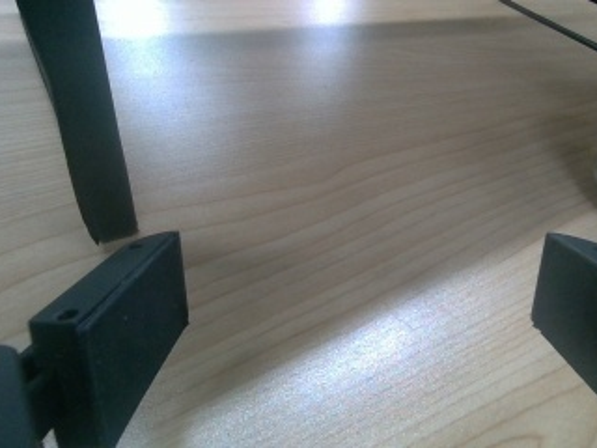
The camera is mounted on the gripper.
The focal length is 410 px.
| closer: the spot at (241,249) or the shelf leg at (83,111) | The shelf leg at (83,111) |
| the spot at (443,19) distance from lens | 36.0 cm |
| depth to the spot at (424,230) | 17.0 cm |
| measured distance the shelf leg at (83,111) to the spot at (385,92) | 18.7 cm |
